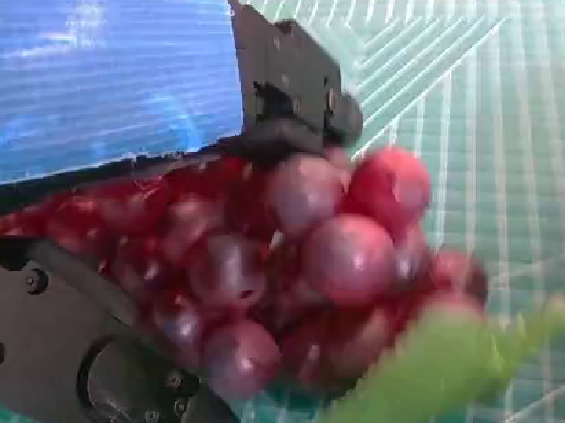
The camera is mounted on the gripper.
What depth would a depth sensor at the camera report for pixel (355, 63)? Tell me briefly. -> 9.9 inches, roughly.
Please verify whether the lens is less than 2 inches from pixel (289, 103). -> no
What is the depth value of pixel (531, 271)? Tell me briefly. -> 6.5 inches or so.
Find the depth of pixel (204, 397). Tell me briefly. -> I'd estimate 4.2 inches.
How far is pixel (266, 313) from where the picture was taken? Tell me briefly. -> Pixel (266, 313) sits about 5.0 inches away.
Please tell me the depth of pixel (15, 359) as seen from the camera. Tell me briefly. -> Its depth is about 3.1 inches.
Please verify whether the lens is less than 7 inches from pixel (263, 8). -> no
